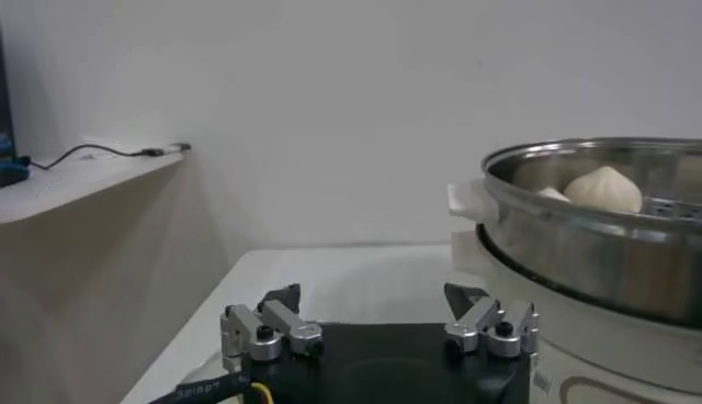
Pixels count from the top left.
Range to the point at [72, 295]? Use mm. The point at [72, 295] sits about 835 mm away.
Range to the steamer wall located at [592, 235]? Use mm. The steamer wall located at [592, 235] sits about 242 mm away.
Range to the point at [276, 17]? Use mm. The point at [276, 17] sits about 601 mm away.
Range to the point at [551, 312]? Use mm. The point at [551, 312] sits about 286 mm away.
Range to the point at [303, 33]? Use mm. The point at [303, 33] sits about 604 mm away.
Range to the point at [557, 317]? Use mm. The point at [557, 317] sits about 282 mm away.
